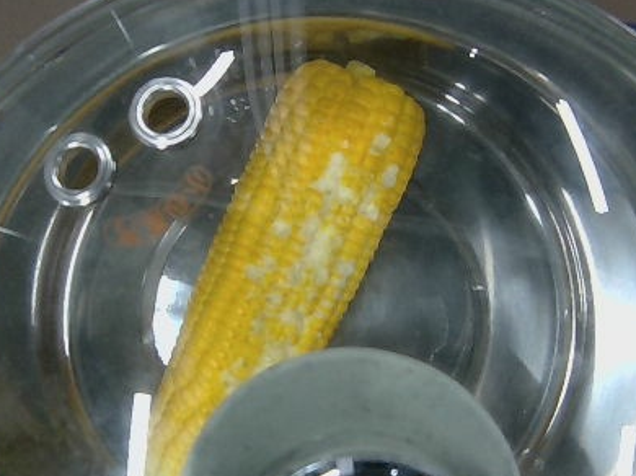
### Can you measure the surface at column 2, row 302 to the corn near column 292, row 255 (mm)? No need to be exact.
~85 mm

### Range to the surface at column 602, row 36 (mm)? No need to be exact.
I'd say 190 mm.

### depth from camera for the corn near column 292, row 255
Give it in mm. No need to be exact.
The depth is 235 mm.

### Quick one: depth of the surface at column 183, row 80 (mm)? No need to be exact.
Somewhere near 205 mm.

